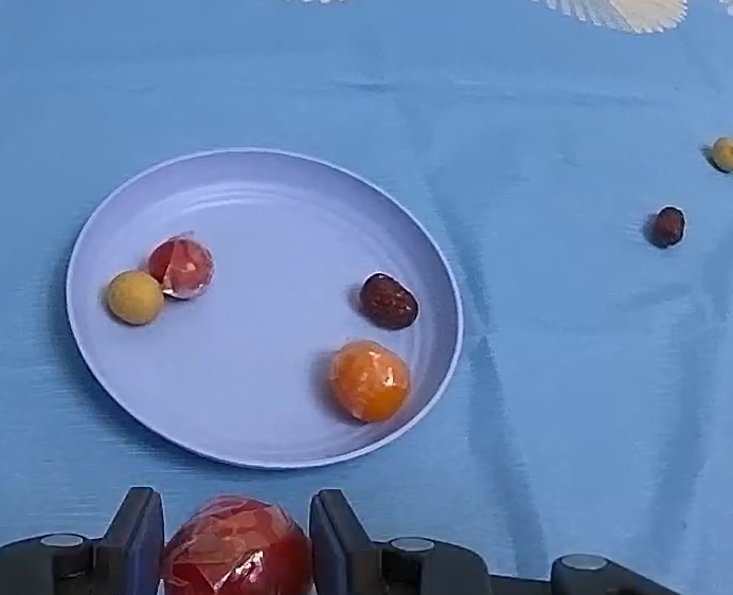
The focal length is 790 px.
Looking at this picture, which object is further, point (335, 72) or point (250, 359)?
point (335, 72)

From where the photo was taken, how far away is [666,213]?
0.520 meters

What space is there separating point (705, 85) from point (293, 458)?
537 mm

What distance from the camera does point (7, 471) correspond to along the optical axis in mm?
320

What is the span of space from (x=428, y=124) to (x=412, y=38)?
103mm

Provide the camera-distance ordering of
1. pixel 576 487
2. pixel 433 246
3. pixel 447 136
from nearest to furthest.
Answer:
pixel 576 487 < pixel 433 246 < pixel 447 136

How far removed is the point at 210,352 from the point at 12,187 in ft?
0.530

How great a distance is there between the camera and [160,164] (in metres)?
0.422

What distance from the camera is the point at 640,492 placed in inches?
15.43

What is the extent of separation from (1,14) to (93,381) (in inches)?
13.14

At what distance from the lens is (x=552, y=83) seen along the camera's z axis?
60.4cm

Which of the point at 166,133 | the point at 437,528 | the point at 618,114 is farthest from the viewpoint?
the point at 618,114

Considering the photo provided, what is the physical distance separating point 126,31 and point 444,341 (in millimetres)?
333

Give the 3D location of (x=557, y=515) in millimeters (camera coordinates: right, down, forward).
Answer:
(97, 106, 374)

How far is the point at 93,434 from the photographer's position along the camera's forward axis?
34.3 cm

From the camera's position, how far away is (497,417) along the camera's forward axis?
39.9cm

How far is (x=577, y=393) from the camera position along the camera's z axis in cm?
42.1

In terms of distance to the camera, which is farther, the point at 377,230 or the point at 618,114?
the point at 618,114

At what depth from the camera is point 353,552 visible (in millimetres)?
112

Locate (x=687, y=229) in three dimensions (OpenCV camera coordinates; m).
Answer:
(0.233, -0.049, 0.535)

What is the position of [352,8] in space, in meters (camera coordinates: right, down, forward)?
(-0.007, -0.232, 0.606)

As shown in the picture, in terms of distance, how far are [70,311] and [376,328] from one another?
0.516 ft

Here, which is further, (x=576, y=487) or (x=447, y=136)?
(x=447, y=136)
